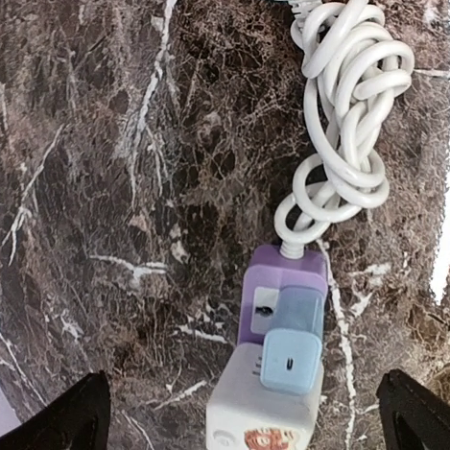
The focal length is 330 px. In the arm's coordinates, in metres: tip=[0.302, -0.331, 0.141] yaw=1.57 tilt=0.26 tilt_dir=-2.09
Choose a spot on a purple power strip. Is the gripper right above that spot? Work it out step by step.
Purple power strip: pixel (271, 272)
Going straight down, the gripper lands at: (285, 270)
Gap right in the image: about -0.008 m
Gap up in the image: about -0.002 m
Image right, in the arm's axes = (cos(yaw), sin(yaw)) = (cos(1.57), sin(1.57)) = (0.001, 1.000)
Image up, in the arm's axes = (-sin(yaw), cos(yaw)) = (-1.000, 0.001)
Move = gap right * image right + gap up * image up = -0.008 * (0.001, 1.000) + (-0.002) * (-1.000, 0.001) = (0.002, -0.008) m
Target = tip + move = (0.302, -0.331) + (0.002, -0.008) = (0.304, -0.339) m
Distance to move = sqrt(0.002^2 + (-0.008)^2) = 0.008 m
Lined up (within 0.02 m)? 0.008 < 0.02, so yes
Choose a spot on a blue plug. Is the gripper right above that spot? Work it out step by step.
Blue plug: pixel (294, 337)
Going straight down, the gripper lands at: (285, 270)
Gap right in the image: about 0.009 m
Gap up in the image: about -0.014 m
Image right, in the arm's axes = (cos(yaw), sin(yaw)) = (cos(1.57), sin(1.57)) = (0.001, 1.000)
Image up, in the arm's axes = (-sin(yaw), cos(yaw)) = (-1.000, 0.001)
Move = gap right * image right + gap up * image up = 0.009 * (0.001, 1.000) + (-0.014) * (-1.000, 0.001) = (0.014, 0.009) m
Target = tip + move = (0.302, -0.331) + (0.014, 0.009) = (0.316, -0.322) m
Distance to move = sqrt(0.014^2 + 0.009^2) = 0.017 m
Lined up (within 0.02 m)? 0.017 < 0.02, so yes
